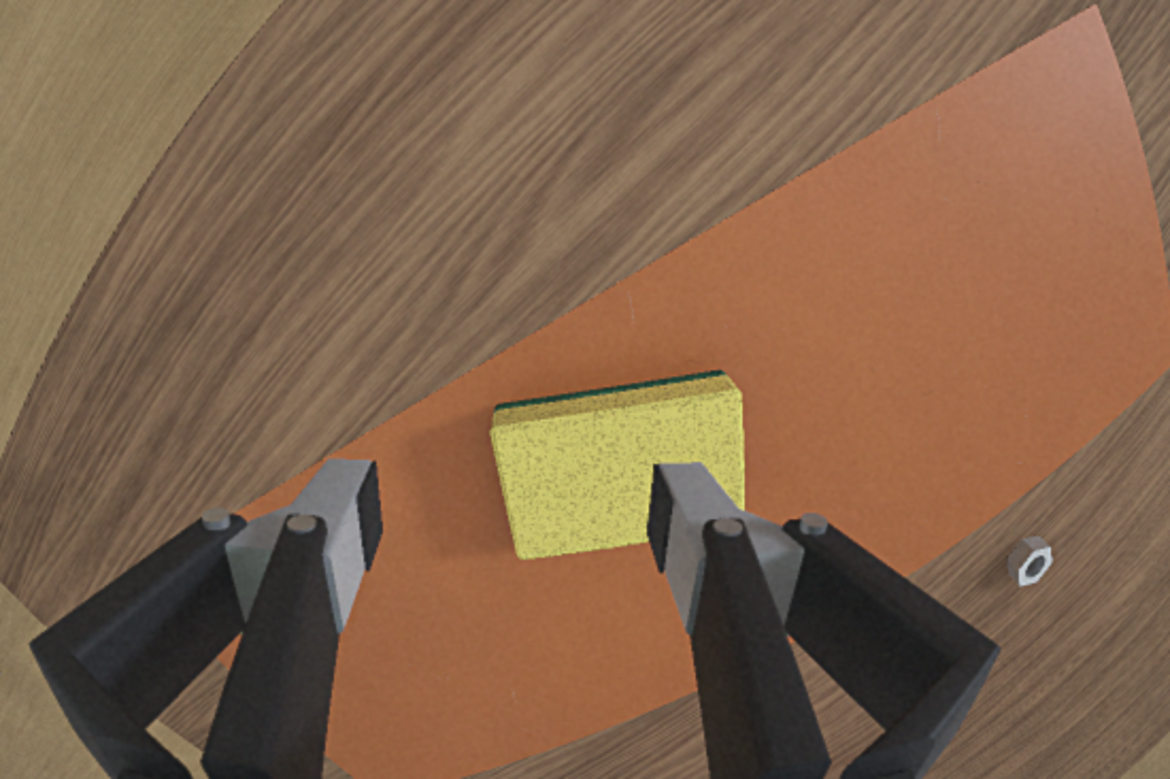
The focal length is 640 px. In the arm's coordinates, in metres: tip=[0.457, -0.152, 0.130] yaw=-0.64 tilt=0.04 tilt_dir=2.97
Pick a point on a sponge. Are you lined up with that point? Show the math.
Sponge: at (607, 458)
Going straight down, the gripper lands at: (528, 320)
Offset right in the image: about 0.032 m
Offset up in the image: about -0.046 m
Image right, in the arm's axes = (cos(yaw), sin(yaw)) = (cos(-0.64), sin(-0.64)) = (0.802, -0.597)
Image up, in the arm's axes = (-sin(yaw), cos(yaw)) = (0.597, 0.802)
Move = offset right * image right + offset up * image up = 0.032 * (0.802, -0.597) + (-0.046) * (0.597, 0.802) = (-0.002, -0.056) m
Goal = tip + move = (0.457, -0.152) + (-0.002, -0.056) = (0.455, -0.208) m
Length of the move = sqrt((-0.002)^2 + (-0.056)^2) = 0.056 m
Lined up (within 0.02 m)? 0.056 >= 0.02, so no
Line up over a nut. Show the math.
Nut: at (1024, 554)
Going straight down, the gripper lands at: (528, 320)
Offset right in the image: about 0.286 m
Offset up in the image: about -0.128 m
Image right, in the arm's axes = (cos(yaw), sin(yaw)) = (cos(-0.64), sin(-0.64)) = (0.802, -0.597)
Image up, in the arm's axes = (-sin(yaw), cos(yaw)) = (0.597, 0.802)
Move = offset right * image right + offset up * image up = 0.286 * (0.802, -0.597) + (-0.128) * (0.597, 0.802) = (0.153, -0.273) m
Goal = tip + move = (0.457, -0.152) + (0.153, -0.273) = (0.610, -0.425) m
Length of the move = sqrt(0.153^2 + (-0.273)^2) = 0.313 m
Lined up already (within 0.02 m)? 0.313 >= 0.02, so no
